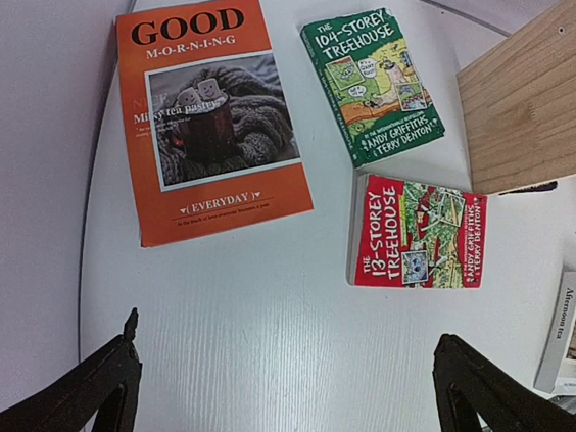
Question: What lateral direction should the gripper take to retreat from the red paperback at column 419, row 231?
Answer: left

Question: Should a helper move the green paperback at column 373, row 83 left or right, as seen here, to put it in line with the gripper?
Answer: left

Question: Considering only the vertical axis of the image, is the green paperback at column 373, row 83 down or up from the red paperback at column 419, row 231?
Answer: up

